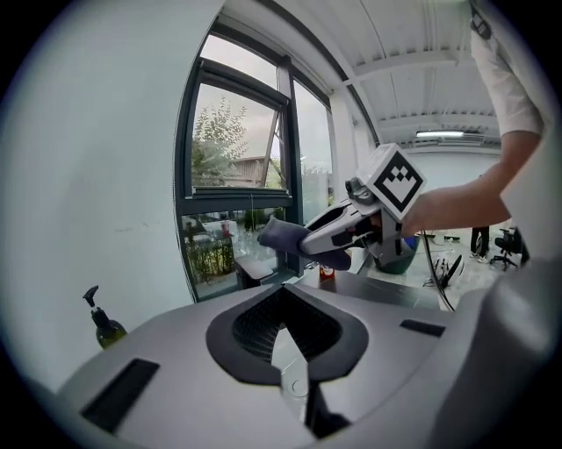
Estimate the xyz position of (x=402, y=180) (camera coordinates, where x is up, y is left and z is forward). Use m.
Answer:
(0.046, -0.136, 0.116)

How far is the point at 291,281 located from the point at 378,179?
3.305ft

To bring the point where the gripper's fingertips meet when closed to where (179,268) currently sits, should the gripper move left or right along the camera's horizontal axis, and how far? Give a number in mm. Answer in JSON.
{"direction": "left", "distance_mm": 352}

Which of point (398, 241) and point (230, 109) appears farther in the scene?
point (230, 109)

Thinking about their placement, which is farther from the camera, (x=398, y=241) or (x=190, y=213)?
(x=190, y=213)

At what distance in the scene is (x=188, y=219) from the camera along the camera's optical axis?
64.5 cm

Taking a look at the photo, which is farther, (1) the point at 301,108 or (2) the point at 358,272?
(2) the point at 358,272

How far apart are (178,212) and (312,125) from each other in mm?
1599

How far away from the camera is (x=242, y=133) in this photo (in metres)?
0.754

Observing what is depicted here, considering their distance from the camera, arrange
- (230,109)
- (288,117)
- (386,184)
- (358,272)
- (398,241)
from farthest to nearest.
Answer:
(358,272)
(288,117)
(230,109)
(398,241)
(386,184)

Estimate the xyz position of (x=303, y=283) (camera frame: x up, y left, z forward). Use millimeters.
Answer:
(-234, -79, 461)

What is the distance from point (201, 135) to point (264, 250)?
0.889 m

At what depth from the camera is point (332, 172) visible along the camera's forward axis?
1.757m

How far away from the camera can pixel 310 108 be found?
4.272ft

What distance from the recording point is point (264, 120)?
33.78 inches

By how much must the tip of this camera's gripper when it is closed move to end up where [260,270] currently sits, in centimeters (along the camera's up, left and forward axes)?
(-3.4, 4.6, 11.3)

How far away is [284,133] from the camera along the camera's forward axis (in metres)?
0.911

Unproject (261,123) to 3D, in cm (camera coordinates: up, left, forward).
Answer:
(71.9, 15.3, 84.1)

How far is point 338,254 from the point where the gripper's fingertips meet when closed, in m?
0.109

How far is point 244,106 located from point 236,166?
0.455m

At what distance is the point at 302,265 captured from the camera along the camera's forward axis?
1.056m

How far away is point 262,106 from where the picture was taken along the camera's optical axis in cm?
81.8

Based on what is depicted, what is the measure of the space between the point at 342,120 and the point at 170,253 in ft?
6.479

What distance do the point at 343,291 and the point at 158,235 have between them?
0.624 m

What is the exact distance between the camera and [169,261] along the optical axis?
1.116 feet

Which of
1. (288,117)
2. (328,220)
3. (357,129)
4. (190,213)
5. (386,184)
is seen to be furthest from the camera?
(357,129)

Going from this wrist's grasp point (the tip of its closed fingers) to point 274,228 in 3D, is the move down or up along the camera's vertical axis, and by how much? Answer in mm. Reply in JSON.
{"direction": "up", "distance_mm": 41}
